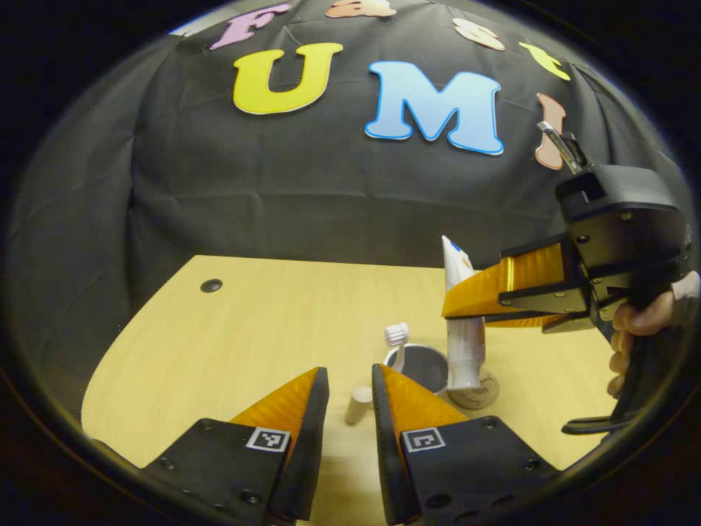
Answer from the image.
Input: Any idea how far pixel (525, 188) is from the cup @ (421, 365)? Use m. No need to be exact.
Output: It comes to 0.68 m.
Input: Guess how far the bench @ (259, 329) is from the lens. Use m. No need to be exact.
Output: Approximately 0.36 m.
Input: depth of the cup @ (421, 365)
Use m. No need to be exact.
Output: I'd say 0.25 m.
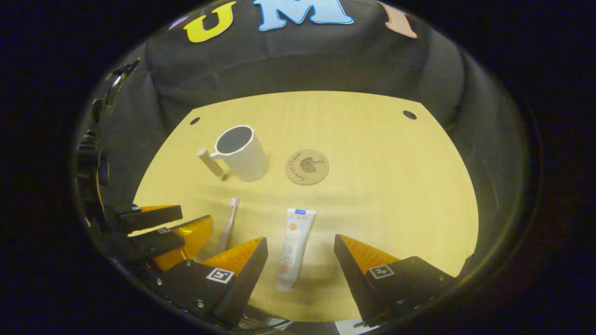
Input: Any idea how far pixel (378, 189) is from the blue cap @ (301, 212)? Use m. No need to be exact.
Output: It comes to 0.14 m.
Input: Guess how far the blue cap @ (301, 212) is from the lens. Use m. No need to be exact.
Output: Approximately 0.22 m.
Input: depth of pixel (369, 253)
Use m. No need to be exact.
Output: I'd say 0.10 m.
